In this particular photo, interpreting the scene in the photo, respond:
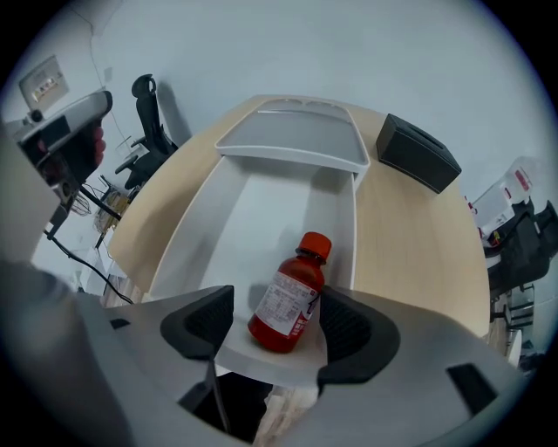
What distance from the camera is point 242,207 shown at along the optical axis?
0.650ft

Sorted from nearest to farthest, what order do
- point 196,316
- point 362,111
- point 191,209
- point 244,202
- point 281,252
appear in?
point 196,316
point 191,209
point 281,252
point 244,202
point 362,111

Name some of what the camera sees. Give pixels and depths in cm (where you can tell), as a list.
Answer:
- open white box (200, 236): 14.6 cm
- small red bottle (289, 306)

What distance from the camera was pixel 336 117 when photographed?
7.55 inches

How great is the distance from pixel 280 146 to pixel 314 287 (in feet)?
0.478

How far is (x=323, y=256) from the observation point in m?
0.104

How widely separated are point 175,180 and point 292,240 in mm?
286

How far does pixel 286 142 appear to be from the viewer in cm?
14.0

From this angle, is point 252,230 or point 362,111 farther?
point 362,111

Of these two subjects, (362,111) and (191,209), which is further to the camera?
(362,111)

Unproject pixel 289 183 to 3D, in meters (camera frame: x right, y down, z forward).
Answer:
(0.017, -0.063, 0.212)

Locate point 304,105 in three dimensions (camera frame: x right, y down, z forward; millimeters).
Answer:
(54, -246, 222)

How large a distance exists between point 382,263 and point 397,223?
0.276 ft

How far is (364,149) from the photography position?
0.466 feet

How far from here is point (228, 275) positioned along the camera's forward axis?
155mm

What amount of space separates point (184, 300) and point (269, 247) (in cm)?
11.8

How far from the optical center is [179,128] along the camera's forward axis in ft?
3.210

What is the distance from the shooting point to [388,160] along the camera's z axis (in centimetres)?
24.4
